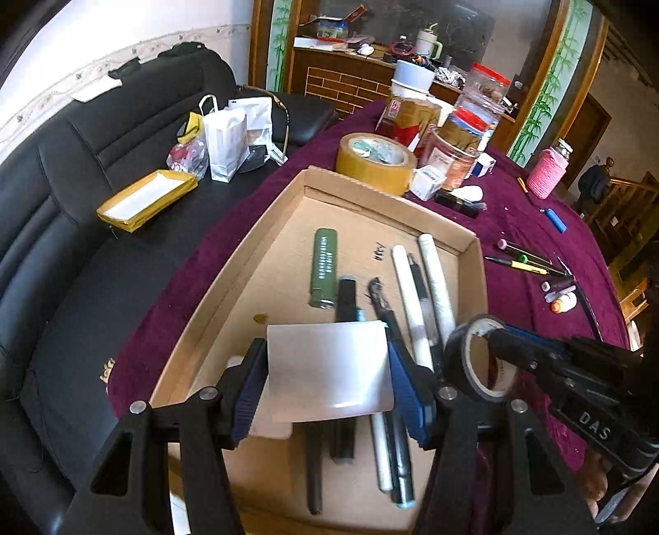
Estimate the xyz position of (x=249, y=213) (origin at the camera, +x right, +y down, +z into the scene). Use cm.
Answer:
(-8.6, -6.9, 26.3)

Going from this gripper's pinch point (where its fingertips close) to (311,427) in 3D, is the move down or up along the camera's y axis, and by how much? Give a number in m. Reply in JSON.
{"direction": "down", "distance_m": 0.068}

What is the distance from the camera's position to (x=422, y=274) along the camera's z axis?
242 mm

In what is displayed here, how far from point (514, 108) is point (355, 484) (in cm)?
148.4

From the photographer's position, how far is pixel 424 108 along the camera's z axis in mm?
309

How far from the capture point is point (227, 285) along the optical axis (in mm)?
180

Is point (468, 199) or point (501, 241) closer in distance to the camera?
point (501, 241)

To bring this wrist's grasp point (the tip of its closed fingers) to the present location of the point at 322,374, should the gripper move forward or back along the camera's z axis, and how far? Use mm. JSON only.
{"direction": "back", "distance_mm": 27}

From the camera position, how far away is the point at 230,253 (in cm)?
23.0

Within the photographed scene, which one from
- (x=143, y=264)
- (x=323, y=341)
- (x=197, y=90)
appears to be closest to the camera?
(x=323, y=341)

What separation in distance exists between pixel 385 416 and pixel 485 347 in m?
0.087

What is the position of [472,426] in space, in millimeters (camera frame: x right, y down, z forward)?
(43, 45, 57)

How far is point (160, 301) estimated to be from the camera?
19.1 cm

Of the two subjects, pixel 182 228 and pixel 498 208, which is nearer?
pixel 498 208

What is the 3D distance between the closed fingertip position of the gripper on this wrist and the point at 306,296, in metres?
0.083

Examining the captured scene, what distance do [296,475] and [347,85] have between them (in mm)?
1423

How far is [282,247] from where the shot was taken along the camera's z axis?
23.6 cm

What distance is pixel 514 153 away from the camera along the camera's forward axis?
104.7 centimetres

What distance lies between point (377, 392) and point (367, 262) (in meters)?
0.152

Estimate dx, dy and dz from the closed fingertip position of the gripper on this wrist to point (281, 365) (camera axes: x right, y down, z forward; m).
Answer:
(-0.020, 0.003, -0.028)

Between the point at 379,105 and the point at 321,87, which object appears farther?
the point at 321,87

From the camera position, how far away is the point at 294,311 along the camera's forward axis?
20.1 cm

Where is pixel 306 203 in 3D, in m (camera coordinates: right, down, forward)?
(-0.024, -0.082, 0.276)

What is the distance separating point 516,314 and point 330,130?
425mm

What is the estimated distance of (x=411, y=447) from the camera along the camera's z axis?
0.152m

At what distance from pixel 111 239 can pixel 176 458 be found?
77.8 cm

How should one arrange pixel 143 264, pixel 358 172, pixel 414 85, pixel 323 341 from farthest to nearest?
1. pixel 143 264
2. pixel 414 85
3. pixel 358 172
4. pixel 323 341
